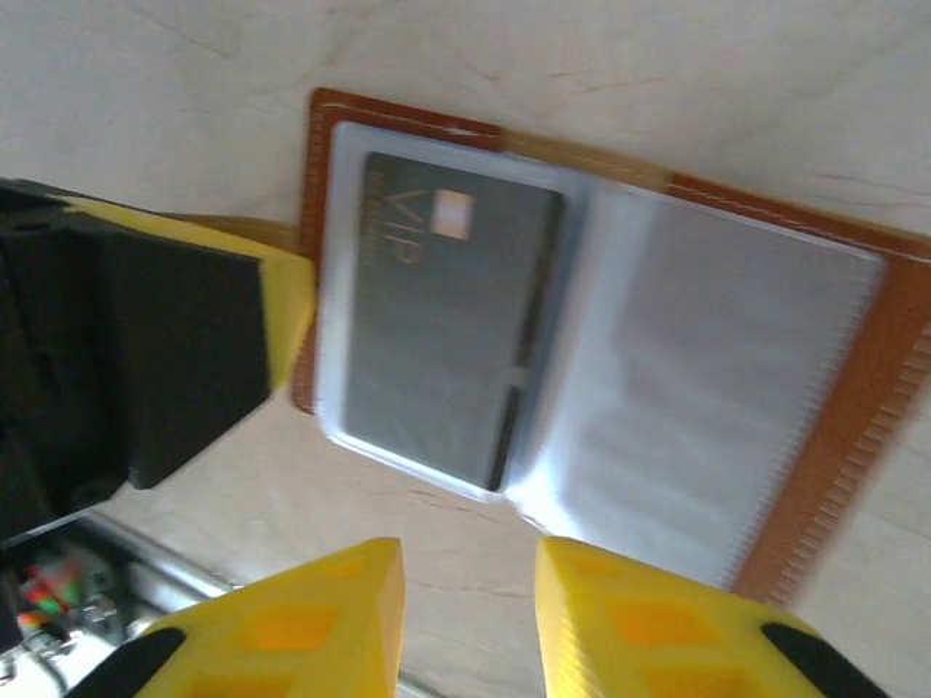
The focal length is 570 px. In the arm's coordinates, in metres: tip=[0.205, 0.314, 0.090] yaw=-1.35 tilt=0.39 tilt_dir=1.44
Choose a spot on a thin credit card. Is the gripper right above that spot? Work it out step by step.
Thin credit card: pixel (457, 243)
Going straight down, the gripper lands at: (555, 409)
Gap right in the picture ≈ -0.026 m
Gap up in the picture ≈ 0.042 m
Picture right, in the arm's axes = (cos(yaw), sin(yaw)) = (cos(-1.35), sin(-1.35)) = (0.219, -0.976)
Picture up, in the arm's axes = (-sin(yaw), cos(yaw)) = (0.976, 0.219)
Move = gap right · picture right + gap up · picture up = -0.026 · (0.219, -0.976) + 0.042 · (0.976, 0.219) = (0.035, 0.035) m
Goal = tip + move = (0.205, 0.314) + (0.035, 0.035) = (0.240, 0.349) m
Distance to move = √(0.035² + 0.035²) = 0.049 m
Lined up (within 0.02 m)? 0.049 ≥ 0.02, so no
